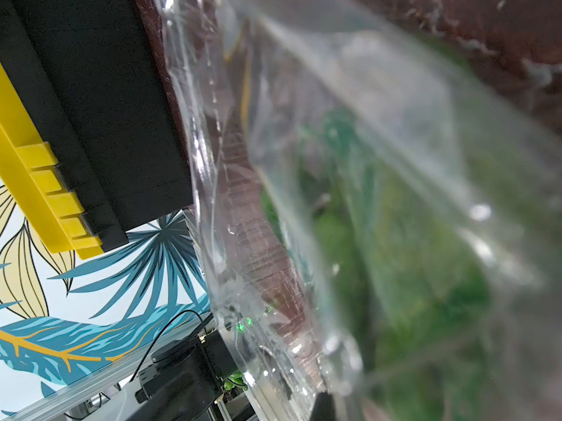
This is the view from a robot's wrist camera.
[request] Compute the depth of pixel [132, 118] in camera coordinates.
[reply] 16.6 in
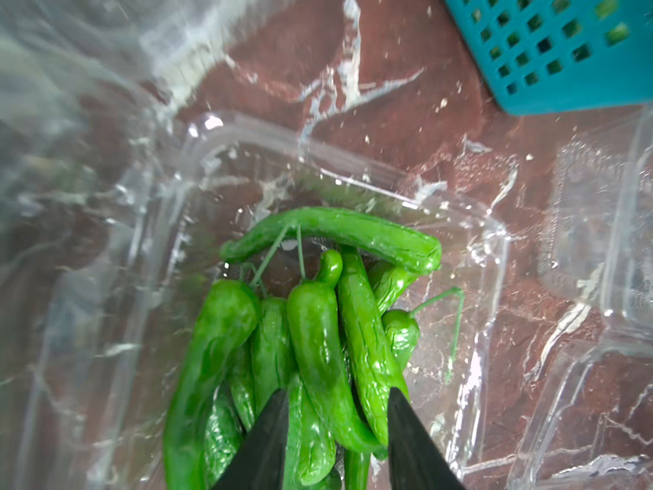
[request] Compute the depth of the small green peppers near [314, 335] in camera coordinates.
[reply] 4.4 in
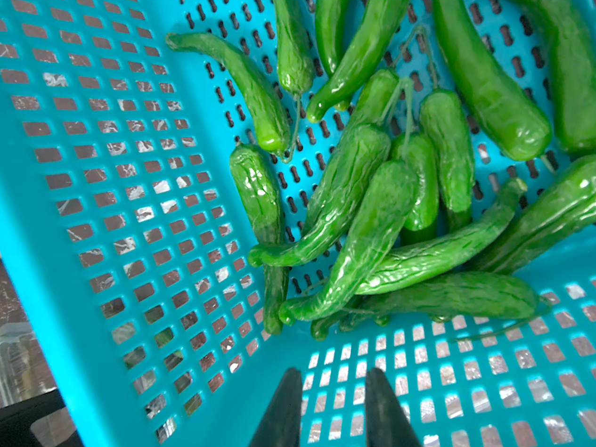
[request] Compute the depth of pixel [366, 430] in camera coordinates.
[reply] 3.6 in
